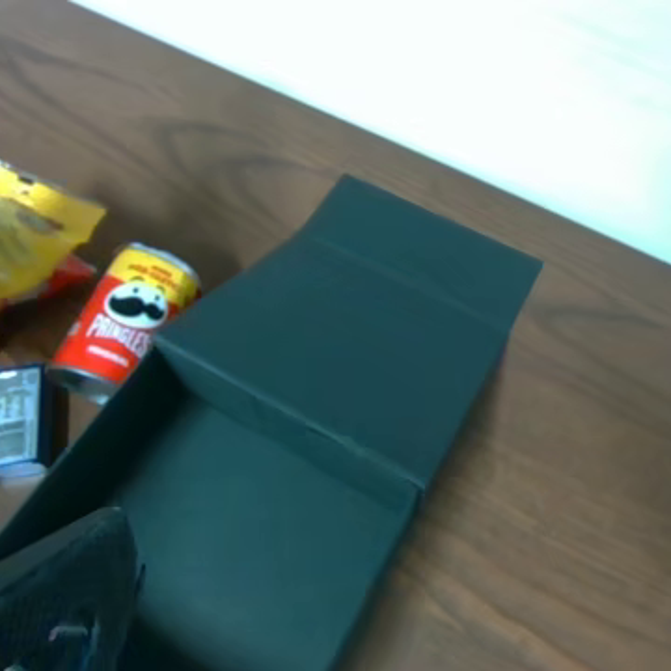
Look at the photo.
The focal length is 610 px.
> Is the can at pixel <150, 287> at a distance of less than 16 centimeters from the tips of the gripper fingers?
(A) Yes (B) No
(B)
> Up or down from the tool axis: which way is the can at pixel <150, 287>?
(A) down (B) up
(A)
